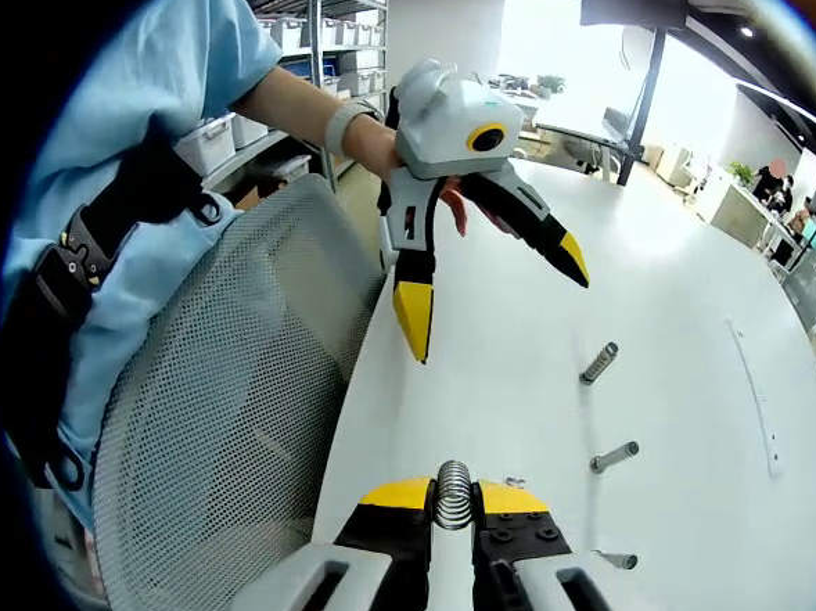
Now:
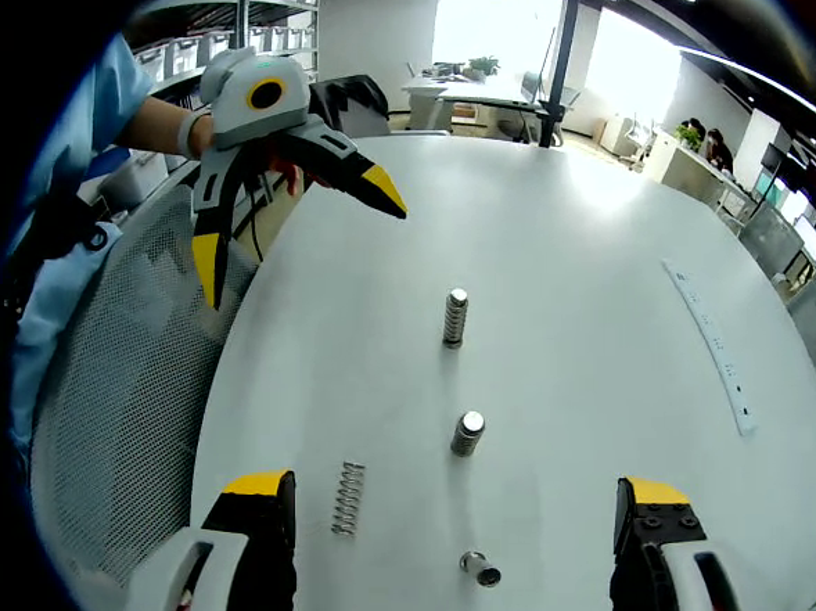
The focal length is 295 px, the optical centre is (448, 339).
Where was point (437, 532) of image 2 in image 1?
[574, 534]
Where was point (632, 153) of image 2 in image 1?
[686, 184]
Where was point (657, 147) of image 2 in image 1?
[711, 182]
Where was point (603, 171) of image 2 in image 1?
[675, 218]
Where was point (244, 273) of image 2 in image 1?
[370, 279]
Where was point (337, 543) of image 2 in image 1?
hidden
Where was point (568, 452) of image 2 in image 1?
[660, 473]
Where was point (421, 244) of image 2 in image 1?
[547, 282]
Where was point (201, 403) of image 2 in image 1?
[319, 411]
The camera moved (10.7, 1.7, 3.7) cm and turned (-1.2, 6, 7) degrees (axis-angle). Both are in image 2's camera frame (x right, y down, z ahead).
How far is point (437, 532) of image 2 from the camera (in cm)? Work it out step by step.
Same point in image 1: (574, 534)
Lens distortion: too large to triangulate
Estimated depth: about 15.9 cm
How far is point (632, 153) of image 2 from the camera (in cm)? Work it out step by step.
Same point in image 1: (686, 184)
Lens distortion: too large to triangulate
Estimated depth: about 305.6 cm
